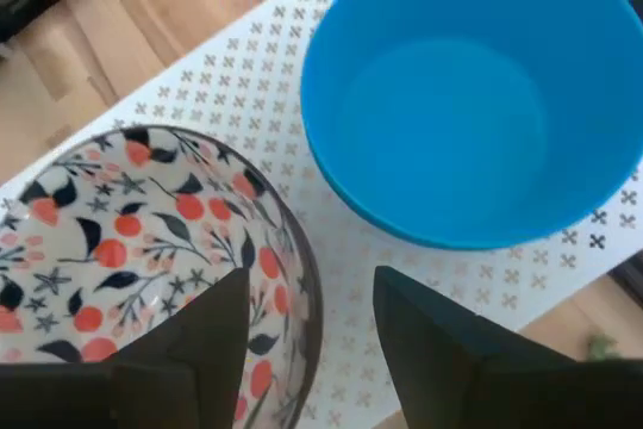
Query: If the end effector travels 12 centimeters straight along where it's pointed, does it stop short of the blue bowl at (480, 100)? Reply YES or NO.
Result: NO
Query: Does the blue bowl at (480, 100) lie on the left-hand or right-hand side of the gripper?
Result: right
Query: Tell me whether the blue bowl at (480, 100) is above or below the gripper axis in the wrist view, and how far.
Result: 4.5 centimeters up
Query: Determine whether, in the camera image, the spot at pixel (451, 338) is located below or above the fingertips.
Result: below
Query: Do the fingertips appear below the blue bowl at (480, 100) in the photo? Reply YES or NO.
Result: YES
